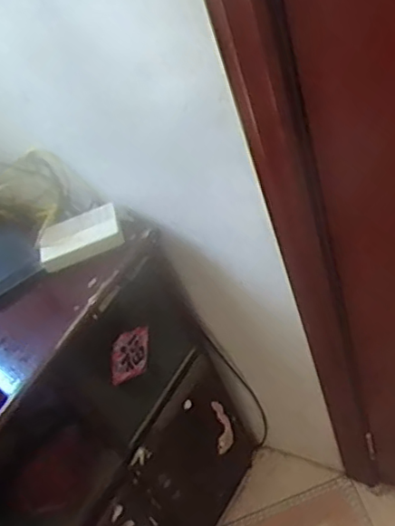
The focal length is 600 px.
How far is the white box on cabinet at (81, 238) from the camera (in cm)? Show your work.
Opposite edges: (38, 254), (119, 221)
Actual span ≈ 13.8 cm
Span in the image = √((119 − 38)² + (254 − 221)²) = 87 px
Distance = focal length × actual span ÷ span in the image = 600 × 13.8 ÷ 87 = 95.2 cm
